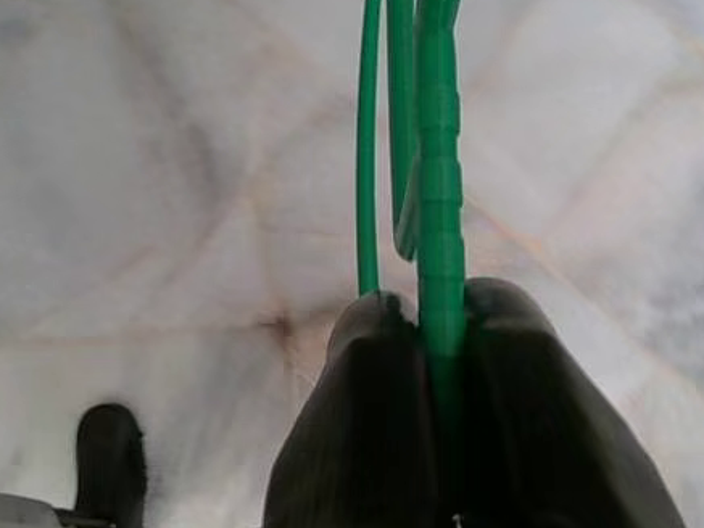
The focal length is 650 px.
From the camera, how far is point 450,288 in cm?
7.6

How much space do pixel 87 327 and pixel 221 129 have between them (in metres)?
0.25

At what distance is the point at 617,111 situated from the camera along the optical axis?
661 millimetres

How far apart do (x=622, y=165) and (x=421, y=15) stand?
633 mm

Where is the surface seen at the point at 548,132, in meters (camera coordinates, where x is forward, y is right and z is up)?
(0.654, 0.193, 0.128)

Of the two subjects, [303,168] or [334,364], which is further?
[303,168]

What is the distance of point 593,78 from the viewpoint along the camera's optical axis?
25.98 inches

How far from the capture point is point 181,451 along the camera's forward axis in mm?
651

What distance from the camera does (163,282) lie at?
2.195 ft

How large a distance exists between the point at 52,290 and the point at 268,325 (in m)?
0.24

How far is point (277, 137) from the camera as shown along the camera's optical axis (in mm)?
667

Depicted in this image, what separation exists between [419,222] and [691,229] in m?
0.66

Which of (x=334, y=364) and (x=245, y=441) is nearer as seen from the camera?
(x=334, y=364)

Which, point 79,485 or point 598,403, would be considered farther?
point 79,485

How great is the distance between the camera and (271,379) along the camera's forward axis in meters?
0.64

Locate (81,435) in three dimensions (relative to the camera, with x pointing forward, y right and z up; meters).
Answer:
(0.638, -0.271, -0.172)

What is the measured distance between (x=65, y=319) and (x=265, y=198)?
250 millimetres

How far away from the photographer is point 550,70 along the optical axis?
0.66 metres

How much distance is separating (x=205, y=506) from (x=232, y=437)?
75 millimetres

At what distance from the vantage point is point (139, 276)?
2.211 feet

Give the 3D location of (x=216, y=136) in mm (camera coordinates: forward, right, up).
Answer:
(678, -139, 131)
